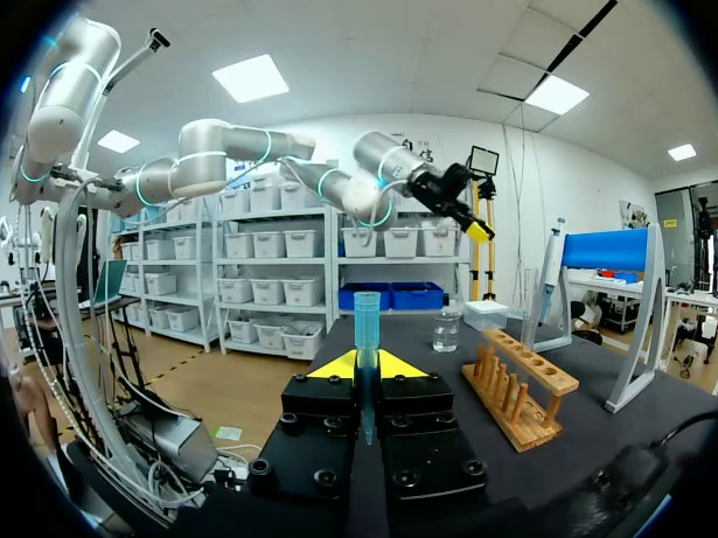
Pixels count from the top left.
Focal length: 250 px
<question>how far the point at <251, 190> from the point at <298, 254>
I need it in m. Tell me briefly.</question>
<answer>It's about 0.77 m.</answer>
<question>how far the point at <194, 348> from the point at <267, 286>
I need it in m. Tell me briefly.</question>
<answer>It's about 1.24 m.</answer>
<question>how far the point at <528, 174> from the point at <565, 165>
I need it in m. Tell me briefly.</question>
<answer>It's about 0.81 m.</answer>
